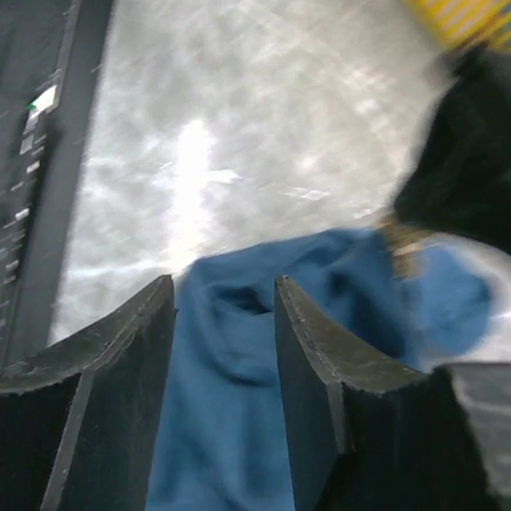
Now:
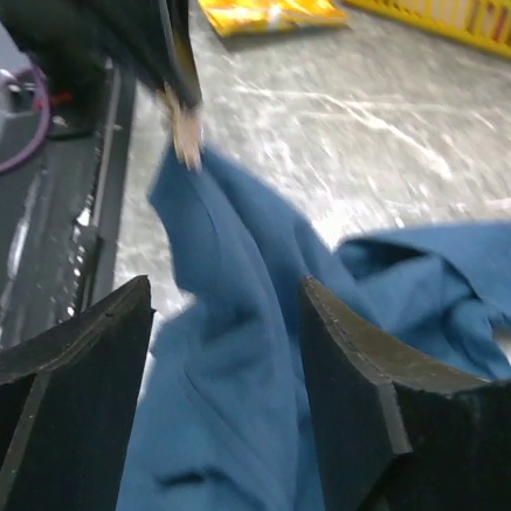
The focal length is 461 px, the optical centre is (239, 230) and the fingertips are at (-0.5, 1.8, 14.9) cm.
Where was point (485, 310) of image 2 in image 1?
[407, 321]
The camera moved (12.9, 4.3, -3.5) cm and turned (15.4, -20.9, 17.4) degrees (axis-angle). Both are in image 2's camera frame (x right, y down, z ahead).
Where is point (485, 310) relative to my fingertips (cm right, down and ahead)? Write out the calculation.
In image 1: (407, 321)
Lens distortion: small
Without the rotation = (407, 321) rotated by (-15.4, 20.9, -17.4) degrees = (720, 395)
Shift in x = 720 − 485 = 235 px
Pixels from centre = 720 − 239 = 481 px
Depth = (focal length × move right − pixels from centre × move ahead) / shift = (461 × 12.9 − 481 × (-3.5)) / 235 = (5946.9 − (-1683.5)) / 235 = 7630.4 / 235 = 32.5 cm
Right of the camera ≈ 17.6 cm
Down from the camera ≈ 5.7 cm
Offset = (right, down, depth) − fingertips = (17.6, 5.7, 32.5) − (-0.5, 1.8, 14.9) = (18.1, 3.9, 17.6) cm
Between the fingers? no
